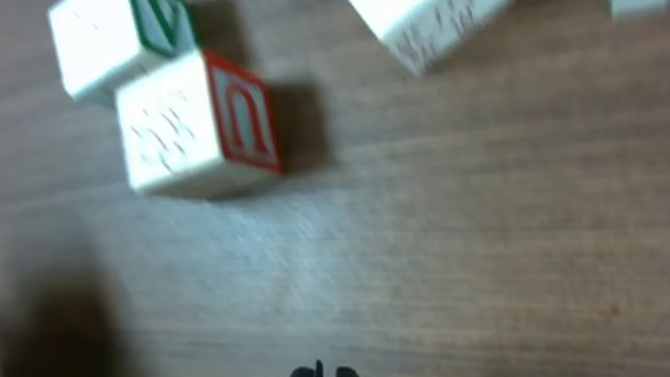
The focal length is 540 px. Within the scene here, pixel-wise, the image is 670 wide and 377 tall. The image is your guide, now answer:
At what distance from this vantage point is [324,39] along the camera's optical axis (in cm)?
15.4

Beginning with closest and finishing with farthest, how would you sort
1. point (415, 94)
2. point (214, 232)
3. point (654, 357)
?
point (654, 357), point (415, 94), point (214, 232)

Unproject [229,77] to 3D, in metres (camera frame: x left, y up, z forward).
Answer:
(0.028, 0.029, 0.143)

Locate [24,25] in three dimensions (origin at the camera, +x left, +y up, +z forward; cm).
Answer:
(12.5, 6.5, 21.4)

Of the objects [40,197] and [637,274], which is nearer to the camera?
[637,274]

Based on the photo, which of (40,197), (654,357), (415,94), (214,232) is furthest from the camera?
(40,197)

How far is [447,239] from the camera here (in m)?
0.135

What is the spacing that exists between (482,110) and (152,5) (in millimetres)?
99

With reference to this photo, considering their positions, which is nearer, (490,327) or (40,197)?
(490,327)

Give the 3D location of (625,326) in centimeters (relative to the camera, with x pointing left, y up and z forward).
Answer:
(-6.3, -3.0, 11.7)

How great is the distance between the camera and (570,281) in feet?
0.401

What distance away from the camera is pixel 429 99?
0.459 ft

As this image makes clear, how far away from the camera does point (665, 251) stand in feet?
0.377

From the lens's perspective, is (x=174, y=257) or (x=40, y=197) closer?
(x=174, y=257)

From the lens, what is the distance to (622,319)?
117mm

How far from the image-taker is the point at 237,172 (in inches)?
5.65

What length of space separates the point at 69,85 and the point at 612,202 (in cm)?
14.7

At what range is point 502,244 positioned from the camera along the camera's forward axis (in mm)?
129

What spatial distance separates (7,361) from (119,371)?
0.059 m

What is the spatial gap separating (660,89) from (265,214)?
10.3 centimetres

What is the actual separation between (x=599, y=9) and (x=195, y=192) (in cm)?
11.2

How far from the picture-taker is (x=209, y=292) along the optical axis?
0.164m
